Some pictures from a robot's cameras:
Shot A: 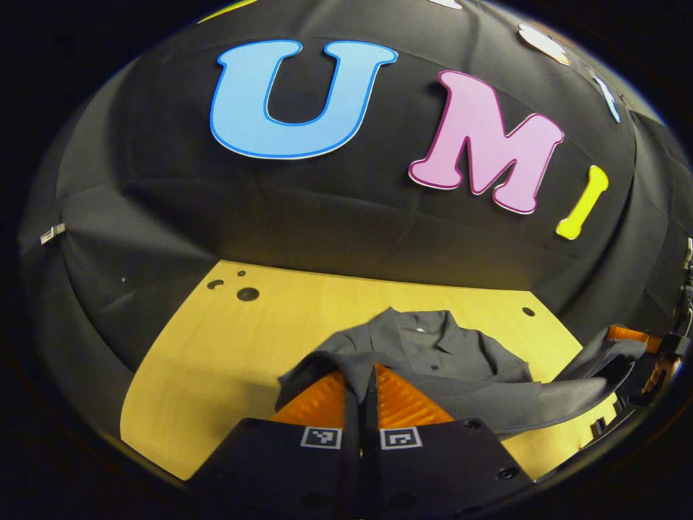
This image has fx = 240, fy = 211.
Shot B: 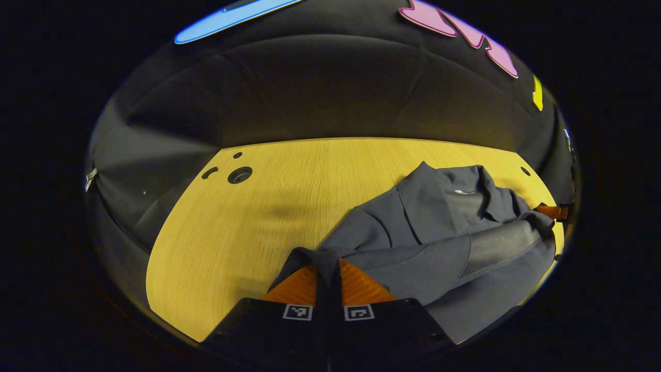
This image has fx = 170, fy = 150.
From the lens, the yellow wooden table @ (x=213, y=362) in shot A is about 329 millimeters away.
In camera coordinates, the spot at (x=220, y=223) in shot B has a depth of 208 millimeters.
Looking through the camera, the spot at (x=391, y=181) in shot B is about 252 millimeters away.
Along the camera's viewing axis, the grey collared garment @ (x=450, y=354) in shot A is 412 millimeters out.
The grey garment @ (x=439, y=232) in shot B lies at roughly 171 millimeters from the camera.
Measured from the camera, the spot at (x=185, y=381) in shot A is 270 millimeters away.
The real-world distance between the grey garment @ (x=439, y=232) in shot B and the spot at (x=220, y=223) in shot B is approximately 309 millimeters.
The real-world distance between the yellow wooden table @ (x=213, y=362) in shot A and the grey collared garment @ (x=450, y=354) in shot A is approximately 468 millimeters.
